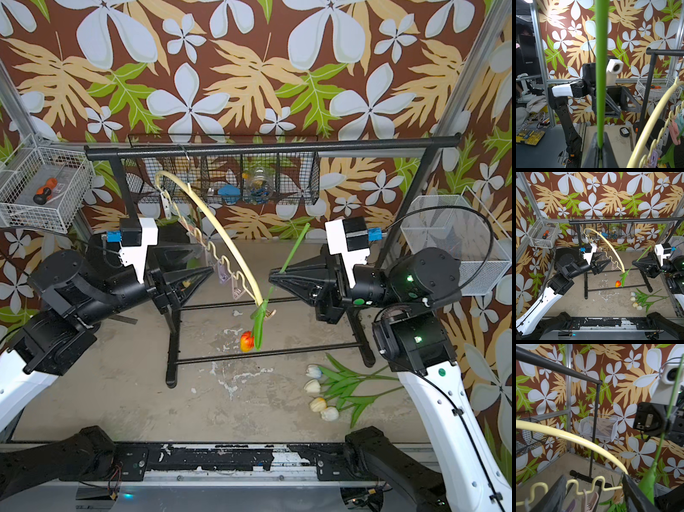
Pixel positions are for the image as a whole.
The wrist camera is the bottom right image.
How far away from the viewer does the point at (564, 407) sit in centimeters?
82.0 cm

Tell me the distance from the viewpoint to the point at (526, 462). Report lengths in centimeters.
60.3 cm

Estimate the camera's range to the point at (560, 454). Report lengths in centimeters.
90.7 cm

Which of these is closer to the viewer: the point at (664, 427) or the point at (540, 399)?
the point at (664, 427)

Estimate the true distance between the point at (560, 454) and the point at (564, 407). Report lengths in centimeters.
42.9 cm

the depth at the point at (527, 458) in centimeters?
60.7 cm

